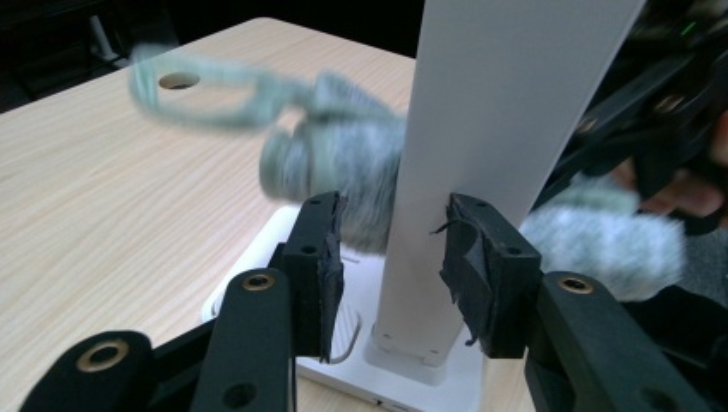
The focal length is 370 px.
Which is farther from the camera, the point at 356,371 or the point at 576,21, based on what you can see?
the point at 356,371

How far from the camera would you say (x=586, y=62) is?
8.9cm

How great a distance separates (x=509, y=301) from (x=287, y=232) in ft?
0.79

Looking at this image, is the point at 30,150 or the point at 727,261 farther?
the point at 727,261

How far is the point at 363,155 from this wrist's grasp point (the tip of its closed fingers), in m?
0.03

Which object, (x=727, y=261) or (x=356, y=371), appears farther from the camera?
(x=727, y=261)

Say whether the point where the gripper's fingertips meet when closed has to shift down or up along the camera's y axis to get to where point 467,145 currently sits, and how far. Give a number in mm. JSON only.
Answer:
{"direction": "up", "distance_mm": 26}

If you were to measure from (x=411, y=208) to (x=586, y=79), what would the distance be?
6.5cm

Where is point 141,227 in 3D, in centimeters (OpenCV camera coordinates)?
(-17.7, 1.7, 29.4)

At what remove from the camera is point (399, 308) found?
7.10 inches

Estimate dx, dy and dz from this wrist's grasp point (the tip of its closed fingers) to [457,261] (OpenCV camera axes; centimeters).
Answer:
(1.4, 0.7, -2.0)

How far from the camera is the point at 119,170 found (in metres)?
0.34

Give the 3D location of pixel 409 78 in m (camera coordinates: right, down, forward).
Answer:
(0.063, -0.177, 0.515)

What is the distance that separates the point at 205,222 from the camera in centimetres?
30.3

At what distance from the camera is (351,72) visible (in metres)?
0.52

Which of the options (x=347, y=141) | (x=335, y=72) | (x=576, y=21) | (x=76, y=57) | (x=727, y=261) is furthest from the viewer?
(x=76, y=57)

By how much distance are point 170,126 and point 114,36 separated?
5.701ft

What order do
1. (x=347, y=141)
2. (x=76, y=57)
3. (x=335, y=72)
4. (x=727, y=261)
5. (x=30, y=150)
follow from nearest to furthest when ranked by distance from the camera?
(x=347, y=141)
(x=30, y=150)
(x=335, y=72)
(x=727, y=261)
(x=76, y=57)

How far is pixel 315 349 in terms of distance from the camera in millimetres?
78

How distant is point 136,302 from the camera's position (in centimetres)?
24.8

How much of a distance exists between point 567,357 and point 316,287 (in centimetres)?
4.4

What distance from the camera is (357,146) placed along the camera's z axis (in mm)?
124

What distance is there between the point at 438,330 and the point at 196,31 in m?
1.55

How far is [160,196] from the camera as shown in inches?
12.62

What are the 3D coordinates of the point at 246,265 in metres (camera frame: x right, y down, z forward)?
(-0.086, 0.043, 0.271)

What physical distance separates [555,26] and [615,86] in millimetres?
98

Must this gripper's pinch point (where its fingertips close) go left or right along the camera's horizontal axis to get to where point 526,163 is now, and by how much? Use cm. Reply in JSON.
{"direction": "right", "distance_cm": 3.4}
